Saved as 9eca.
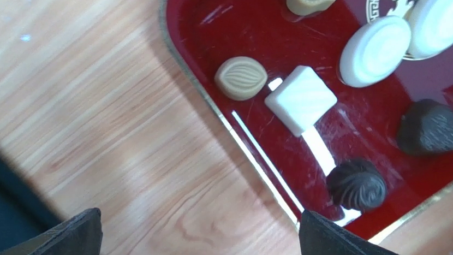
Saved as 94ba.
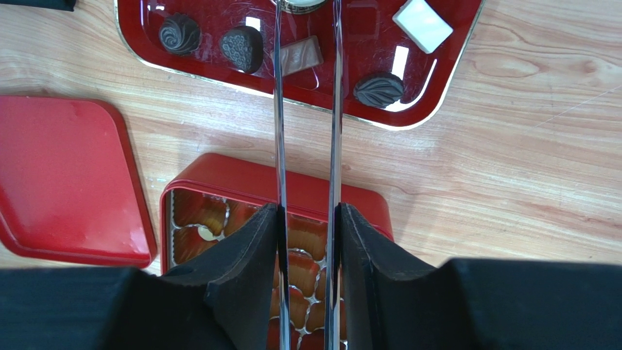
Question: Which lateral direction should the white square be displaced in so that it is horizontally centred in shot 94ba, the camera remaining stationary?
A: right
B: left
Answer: B: left

